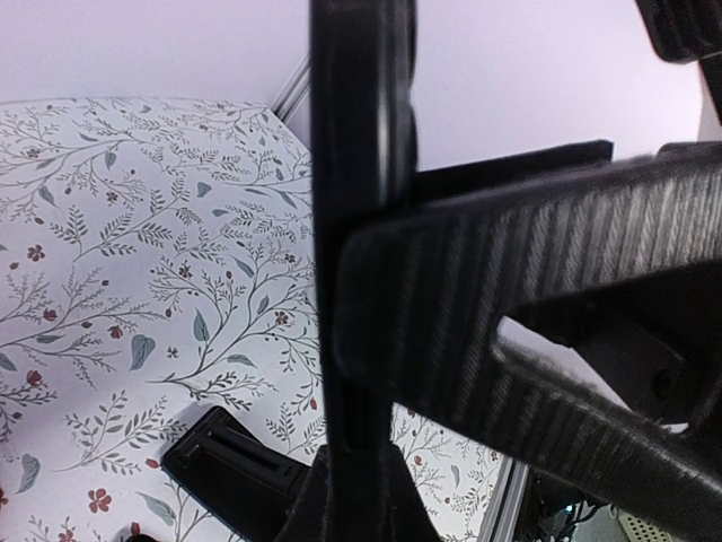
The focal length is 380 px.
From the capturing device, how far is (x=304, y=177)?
1.937 feet

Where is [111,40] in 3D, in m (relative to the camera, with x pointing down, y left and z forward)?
(-0.275, 0.301, 0.348)

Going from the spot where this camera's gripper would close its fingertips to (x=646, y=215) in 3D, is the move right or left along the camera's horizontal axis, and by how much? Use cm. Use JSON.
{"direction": "right", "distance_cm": 2.5}

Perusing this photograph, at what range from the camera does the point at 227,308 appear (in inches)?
13.58

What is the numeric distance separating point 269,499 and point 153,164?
1.217ft

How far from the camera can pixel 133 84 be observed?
43.1 cm

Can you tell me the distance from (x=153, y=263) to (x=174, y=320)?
6.1cm

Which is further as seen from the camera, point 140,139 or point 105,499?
point 140,139

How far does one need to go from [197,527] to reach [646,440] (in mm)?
272

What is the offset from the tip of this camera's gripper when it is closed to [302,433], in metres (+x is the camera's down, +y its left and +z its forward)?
(0.092, 0.047, 0.215)

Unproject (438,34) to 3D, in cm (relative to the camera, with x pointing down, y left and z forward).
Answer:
(-38.3, -13.4, 55.1)

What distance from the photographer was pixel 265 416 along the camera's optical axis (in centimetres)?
29.8

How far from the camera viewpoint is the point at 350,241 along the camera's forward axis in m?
0.03

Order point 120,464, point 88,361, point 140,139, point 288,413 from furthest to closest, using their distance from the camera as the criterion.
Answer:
point 140,139
point 288,413
point 88,361
point 120,464

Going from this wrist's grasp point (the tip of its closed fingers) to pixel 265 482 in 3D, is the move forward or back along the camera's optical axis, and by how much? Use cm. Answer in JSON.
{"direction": "forward", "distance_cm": 11.0}

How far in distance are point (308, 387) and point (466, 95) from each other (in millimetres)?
493

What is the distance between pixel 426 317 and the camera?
0.03 meters

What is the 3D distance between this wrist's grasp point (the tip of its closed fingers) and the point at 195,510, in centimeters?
19.8

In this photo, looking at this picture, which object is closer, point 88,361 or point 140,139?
point 88,361

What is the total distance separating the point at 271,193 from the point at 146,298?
258 millimetres

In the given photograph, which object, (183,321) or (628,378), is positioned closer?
(628,378)

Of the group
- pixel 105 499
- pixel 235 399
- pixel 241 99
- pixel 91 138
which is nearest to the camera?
pixel 105 499

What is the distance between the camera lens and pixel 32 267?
23.3 centimetres

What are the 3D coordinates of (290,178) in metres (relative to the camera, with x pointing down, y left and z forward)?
(-0.131, 0.101, 0.566)

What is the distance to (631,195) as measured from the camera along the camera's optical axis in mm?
27

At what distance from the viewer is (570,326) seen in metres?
0.11

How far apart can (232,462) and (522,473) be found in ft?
1.37
